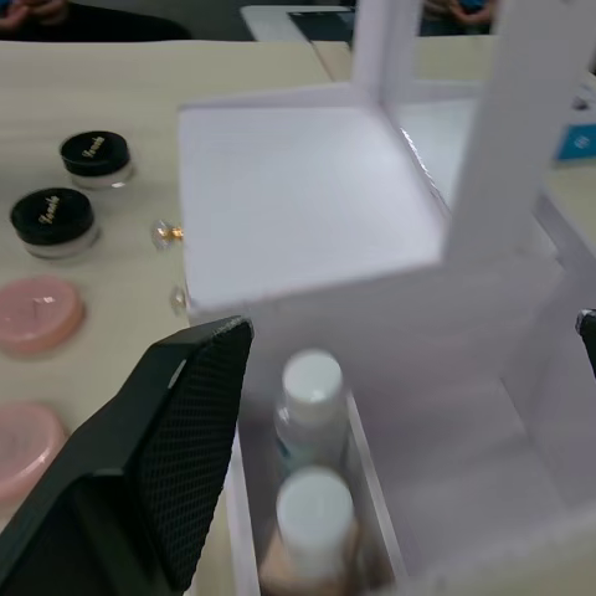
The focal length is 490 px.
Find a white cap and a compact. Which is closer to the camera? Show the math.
White cap: at (313, 503), depth ≈ 15.2 cm
Compact: at (94, 155), depth ≈ 39.7 cm
Comparison: 15.2 < 39.7
Closer: white cap
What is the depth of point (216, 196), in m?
0.241
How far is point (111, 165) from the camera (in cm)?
40.0
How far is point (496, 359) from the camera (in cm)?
28.7
